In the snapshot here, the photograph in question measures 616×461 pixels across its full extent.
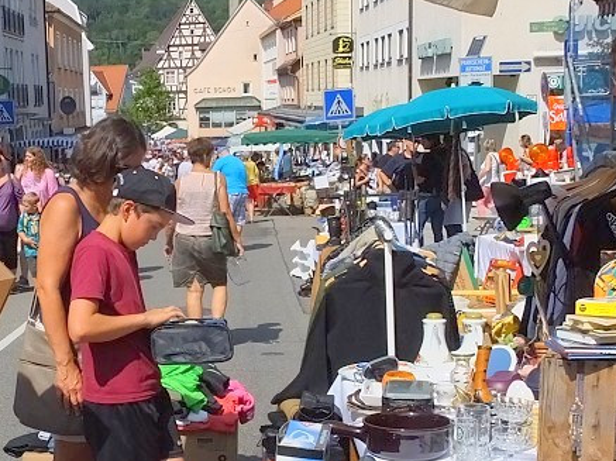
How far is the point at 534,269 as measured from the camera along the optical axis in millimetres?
5079

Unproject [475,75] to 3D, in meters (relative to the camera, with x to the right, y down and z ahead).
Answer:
(3.94, -3.65, 28.23)

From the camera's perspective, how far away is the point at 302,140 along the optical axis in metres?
32.5

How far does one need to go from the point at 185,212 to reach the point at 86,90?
231ft

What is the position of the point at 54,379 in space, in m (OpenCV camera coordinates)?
(-0.94, 0.55, 4.07)

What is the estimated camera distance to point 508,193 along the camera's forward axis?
5372 millimetres

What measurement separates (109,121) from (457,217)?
9845mm

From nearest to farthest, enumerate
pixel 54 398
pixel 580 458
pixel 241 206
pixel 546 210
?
pixel 580 458
pixel 54 398
pixel 546 210
pixel 241 206

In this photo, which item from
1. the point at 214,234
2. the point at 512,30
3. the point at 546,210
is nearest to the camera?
the point at 546,210

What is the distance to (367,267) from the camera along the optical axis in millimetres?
5283

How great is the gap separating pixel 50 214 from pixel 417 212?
35.9 feet

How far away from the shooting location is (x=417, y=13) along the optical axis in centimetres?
3546

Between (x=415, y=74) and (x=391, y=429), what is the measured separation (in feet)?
107

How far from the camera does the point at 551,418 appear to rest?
3.25 metres

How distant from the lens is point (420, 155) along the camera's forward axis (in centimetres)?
1672

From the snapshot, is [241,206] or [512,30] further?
[512,30]

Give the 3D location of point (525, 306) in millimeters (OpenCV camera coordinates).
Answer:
(1016, 368, 5478)

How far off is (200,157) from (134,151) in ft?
24.1

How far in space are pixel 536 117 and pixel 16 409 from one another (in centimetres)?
2505

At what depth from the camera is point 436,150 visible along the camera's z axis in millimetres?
15725

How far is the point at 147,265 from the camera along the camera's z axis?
55.6ft

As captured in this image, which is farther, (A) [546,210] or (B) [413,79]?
(B) [413,79]

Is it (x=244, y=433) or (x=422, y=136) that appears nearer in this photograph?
(x=244, y=433)
